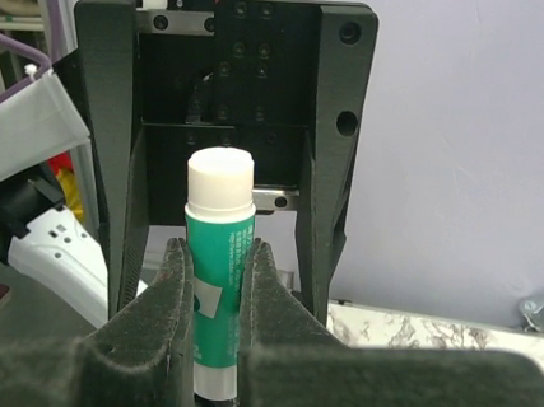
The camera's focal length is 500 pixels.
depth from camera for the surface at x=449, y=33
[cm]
54.0 cm
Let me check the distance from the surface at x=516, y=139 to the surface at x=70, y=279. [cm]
51.1 cm
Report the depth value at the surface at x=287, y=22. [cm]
18.4 cm
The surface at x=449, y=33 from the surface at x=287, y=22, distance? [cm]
41.7 cm
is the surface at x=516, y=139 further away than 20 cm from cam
yes
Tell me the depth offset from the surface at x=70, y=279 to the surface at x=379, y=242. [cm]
24.2 cm
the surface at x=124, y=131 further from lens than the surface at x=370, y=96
no
